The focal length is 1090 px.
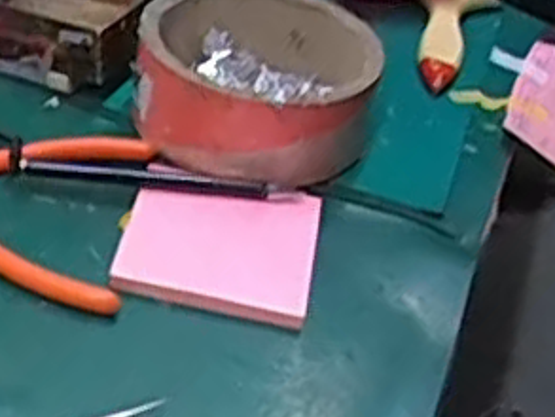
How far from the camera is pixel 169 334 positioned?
44.9 centimetres

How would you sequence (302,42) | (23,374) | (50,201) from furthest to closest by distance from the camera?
(302,42) → (50,201) → (23,374)

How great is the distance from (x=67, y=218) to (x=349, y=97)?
0.142m

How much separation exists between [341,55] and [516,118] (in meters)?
0.106

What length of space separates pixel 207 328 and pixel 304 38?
20.1cm

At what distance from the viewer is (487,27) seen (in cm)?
68.5

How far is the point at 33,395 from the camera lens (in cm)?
41.2

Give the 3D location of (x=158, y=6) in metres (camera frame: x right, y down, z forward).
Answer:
(-0.060, -0.102, 0.551)

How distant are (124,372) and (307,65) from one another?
0.230 m

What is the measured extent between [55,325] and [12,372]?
31 mm

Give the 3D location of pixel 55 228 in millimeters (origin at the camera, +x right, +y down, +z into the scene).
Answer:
(-100, 9, 486)

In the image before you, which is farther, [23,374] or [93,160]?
[93,160]

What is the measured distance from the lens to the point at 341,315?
18.40 inches

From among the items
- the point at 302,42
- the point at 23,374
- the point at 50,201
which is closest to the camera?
the point at 23,374

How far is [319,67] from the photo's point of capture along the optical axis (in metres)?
0.591

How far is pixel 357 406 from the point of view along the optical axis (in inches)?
17.13

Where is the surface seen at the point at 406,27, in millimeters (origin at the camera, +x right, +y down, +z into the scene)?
(76, -108, 664)

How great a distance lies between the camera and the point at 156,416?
1.347 feet

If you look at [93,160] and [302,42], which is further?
[302,42]

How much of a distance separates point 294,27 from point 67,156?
14.8 centimetres

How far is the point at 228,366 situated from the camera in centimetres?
43.8

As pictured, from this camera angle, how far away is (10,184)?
1.649 ft
